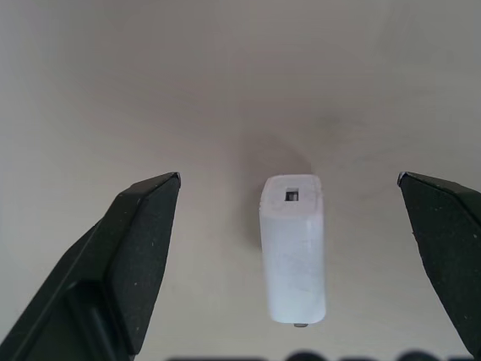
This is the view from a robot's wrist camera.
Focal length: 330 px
Judging by the image, how wide do you think the white charger is?
(A) 24 mm
(B) 44 mm
-> A
How far off is the white charger from whoever took this picture?
(A) 64 mm
(B) 128 mm
-> B
The length of the white charger is what?
(A) 18 mm
(B) 62 mm
(C) 117 mm
(D) 33 mm
-> B
